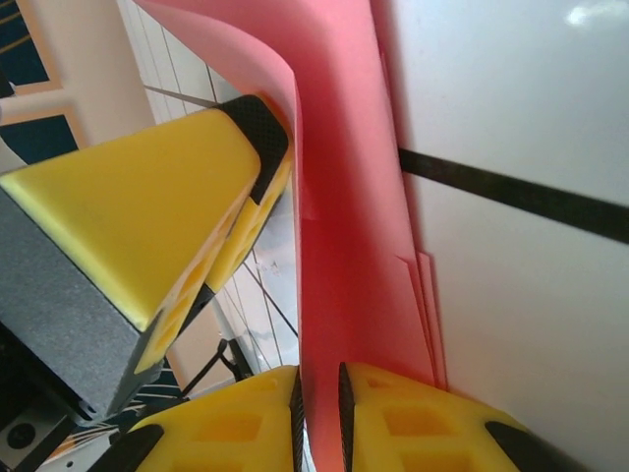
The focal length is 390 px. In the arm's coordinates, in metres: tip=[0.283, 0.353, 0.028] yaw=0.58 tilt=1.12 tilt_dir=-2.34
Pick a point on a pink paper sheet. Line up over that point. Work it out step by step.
Pink paper sheet: pixel (313, 48)
Spot straight below the gripper: (324, 382)
Error right in the image ~ -0.024 m
Error up in the image ~ 0.068 m
Image right, in the arm's axes = (cos(yaw), sin(yaw)) = (cos(0.58), sin(0.58)) = (0.836, 0.548)
Image up, in the arm's axes = (-sin(yaw), cos(yaw)) = (-0.548, 0.836)
Move = error right * image right + error up * image up = -0.024 * (0.836, 0.548) + 0.068 * (-0.548, 0.836) = (-0.057, 0.044) m
Goal = tip + move = (0.283, 0.353) + (-0.057, 0.044) = (0.226, 0.397) m
Length of the move = sqrt((-0.057)**2 + 0.044**2) = 0.072 m
Lined up before the move (within 0.02 m)? 0.072 >= 0.02, so no
